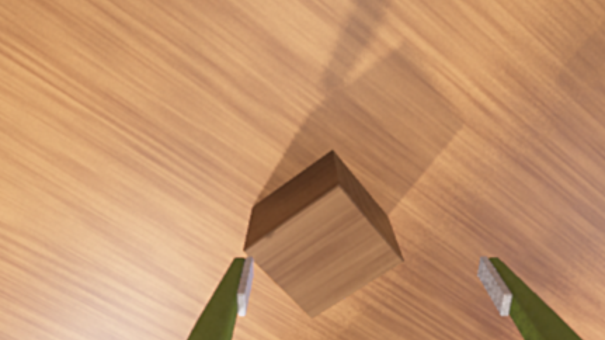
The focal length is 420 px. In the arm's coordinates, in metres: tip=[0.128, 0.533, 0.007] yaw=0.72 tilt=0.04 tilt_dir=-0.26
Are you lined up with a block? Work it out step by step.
Block: pixel (322, 236)
Spot straight below the gripper: (362, 251)
Error right in the picture ~ -0.015 m
Error up in the picture ~ 0.007 m
Picture right, in the arm's axes = (cos(yaw), sin(yaw)) = (cos(0.72), sin(0.72)) = (0.752, 0.659)
Picture up, in the arm's axes = (-sin(yaw), cos(yaw)) = (-0.659, 0.752)
Move = error right * picture right + error up * picture up = -0.015 * (0.752, 0.659) + 0.007 * (-0.659, 0.752) = (-0.016, -0.005) m
New position = tip + move = (0.128, 0.533) + (-0.016, -0.005) = (0.112, 0.528) m
Distance to move = sqrt((-0.016)**2 + (-0.005)**2) = 0.017 m
Lined up (within 0.02 m)? 0.017 < 0.02, so yes
